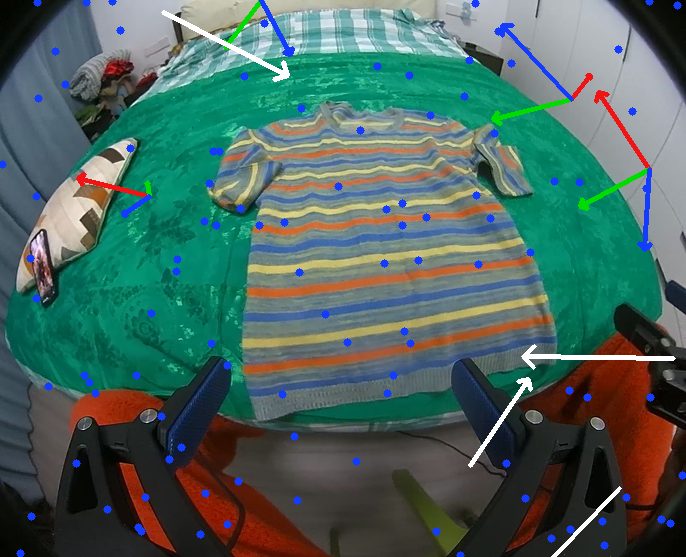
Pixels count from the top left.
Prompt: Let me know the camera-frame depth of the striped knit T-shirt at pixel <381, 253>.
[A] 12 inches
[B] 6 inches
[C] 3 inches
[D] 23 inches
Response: [A] 12 inches

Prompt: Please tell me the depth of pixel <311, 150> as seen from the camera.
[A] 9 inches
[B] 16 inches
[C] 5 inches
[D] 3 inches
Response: [B] 16 inches

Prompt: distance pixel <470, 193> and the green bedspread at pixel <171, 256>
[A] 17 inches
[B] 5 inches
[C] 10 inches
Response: [A] 17 inches

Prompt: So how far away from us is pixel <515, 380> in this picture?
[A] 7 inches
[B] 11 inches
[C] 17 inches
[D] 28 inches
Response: [B] 11 inches

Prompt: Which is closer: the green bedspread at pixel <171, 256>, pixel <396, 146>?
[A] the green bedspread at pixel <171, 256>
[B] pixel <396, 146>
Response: [A] the green bedspread at pixel <171, 256>

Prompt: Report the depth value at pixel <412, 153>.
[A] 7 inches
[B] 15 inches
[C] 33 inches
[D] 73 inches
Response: [B] 15 inches

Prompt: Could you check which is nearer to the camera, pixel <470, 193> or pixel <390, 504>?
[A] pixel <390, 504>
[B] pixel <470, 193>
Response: [B] pixel <470, 193>

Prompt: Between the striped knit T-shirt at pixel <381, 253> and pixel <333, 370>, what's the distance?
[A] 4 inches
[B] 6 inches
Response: [B] 6 inches

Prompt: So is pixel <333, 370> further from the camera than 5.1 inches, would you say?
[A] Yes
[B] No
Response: [A] Yes

